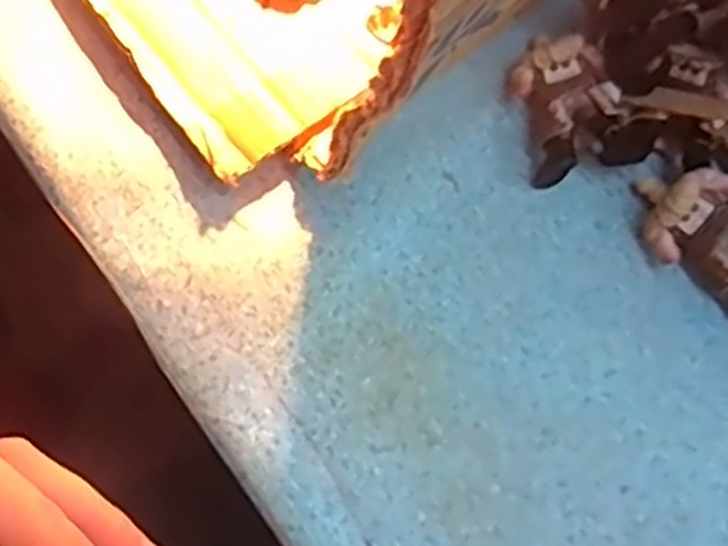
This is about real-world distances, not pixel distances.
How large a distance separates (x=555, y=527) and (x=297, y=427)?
0.093m

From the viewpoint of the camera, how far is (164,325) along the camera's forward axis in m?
0.305

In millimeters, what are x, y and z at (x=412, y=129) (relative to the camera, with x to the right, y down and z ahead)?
(18, -56, 343)

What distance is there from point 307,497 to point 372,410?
1.49 inches

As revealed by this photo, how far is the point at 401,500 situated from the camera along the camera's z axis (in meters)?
0.311

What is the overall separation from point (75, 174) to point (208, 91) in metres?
0.059

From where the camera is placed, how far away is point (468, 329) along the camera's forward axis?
0.331m

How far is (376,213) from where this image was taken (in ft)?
1.089

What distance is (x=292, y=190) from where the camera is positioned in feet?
1.079

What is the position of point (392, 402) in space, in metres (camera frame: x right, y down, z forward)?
(0.008, 0.045, 0.318)

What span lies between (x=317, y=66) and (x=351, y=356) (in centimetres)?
11.0

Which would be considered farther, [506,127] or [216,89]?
[506,127]

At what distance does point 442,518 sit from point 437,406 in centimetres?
3.7

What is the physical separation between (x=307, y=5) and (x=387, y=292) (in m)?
0.115

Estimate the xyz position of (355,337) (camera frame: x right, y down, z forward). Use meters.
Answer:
(-0.005, 0.023, 0.320)

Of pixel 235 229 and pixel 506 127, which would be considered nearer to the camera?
pixel 235 229

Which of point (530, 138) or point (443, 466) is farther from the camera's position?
point (530, 138)

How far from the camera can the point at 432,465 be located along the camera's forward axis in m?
0.316

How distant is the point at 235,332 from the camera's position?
0.309 meters

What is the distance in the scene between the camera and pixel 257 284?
0.314 meters

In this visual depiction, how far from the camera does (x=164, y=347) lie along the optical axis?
305 millimetres
